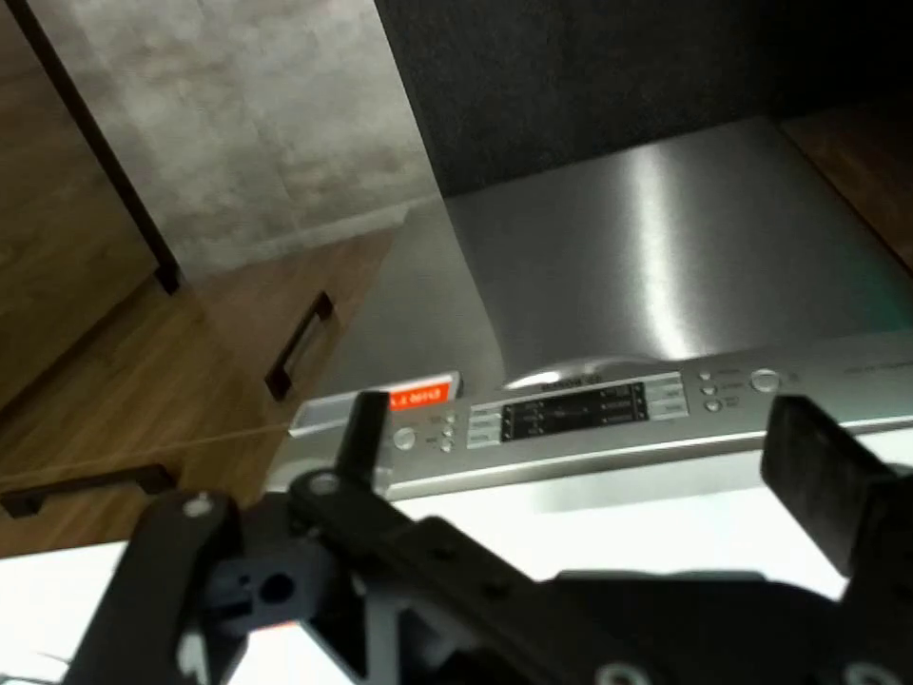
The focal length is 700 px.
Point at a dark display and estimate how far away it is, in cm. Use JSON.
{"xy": [611, 405], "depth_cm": 56.5}
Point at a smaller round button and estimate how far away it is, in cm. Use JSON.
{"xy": [404, 436], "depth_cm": 62.3}
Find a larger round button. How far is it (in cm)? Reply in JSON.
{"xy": [764, 379], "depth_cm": 53.4}
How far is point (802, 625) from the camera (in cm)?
8.6
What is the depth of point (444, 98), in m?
1.220
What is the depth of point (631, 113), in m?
1.160
